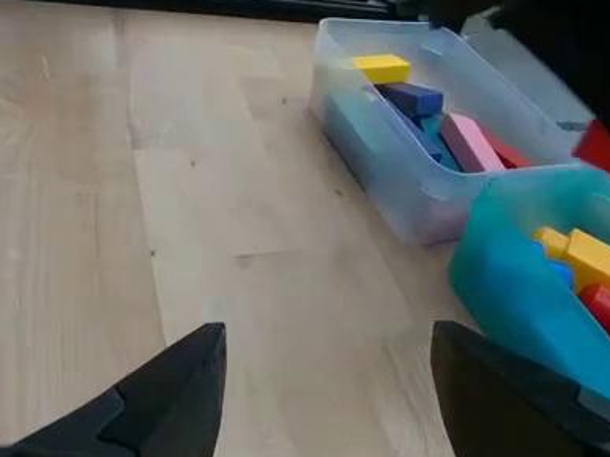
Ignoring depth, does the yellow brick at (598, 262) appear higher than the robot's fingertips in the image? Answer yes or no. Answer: Yes.
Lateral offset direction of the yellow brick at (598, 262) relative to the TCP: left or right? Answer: right
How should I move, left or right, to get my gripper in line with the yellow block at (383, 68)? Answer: right
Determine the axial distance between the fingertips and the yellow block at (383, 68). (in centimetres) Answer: 33.1
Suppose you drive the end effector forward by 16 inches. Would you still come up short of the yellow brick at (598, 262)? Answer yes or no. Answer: No.
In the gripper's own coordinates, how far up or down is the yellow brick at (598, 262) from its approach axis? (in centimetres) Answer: 5.8 down
